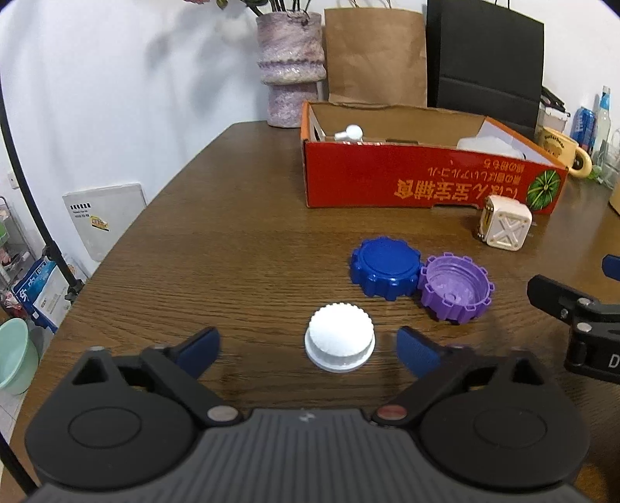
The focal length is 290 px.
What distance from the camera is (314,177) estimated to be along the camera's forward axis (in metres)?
0.260

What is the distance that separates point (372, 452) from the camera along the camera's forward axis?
4.7 cm

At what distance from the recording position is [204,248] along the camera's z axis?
0.792 ft

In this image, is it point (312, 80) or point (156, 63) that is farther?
point (156, 63)

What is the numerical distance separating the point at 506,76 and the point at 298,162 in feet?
1.547

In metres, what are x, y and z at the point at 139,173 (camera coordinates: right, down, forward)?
(-0.504, -0.252, 0.729)

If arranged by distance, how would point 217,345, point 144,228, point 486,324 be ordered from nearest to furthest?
1. point 217,345
2. point 486,324
3. point 144,228

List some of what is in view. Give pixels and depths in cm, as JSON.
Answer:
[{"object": "red cardboard box", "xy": [426, 180], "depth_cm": 25.8}, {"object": "cream cube charger", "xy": [504, 228], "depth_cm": 21.6}, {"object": "white ridged cap", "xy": [340, 338], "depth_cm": 14.9}, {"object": "blue cap", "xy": [385, 268], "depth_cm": 19.0}, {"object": "upturned purple cap", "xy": [455, 286], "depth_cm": 17.9}]

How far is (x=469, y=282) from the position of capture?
18.0cm

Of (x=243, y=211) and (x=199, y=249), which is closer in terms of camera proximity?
(x=199, y=249)

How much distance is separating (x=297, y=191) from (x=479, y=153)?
198mm

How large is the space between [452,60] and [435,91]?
0.254 ft

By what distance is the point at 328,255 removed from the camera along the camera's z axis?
0.230 metres

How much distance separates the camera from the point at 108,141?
2.153 feet

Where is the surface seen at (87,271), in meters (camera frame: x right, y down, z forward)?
(-1.015, 0.058, 1.041)

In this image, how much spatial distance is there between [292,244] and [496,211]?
18.2 centimetres

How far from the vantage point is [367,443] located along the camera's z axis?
0.049 metres

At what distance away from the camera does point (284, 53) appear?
0.416 meters
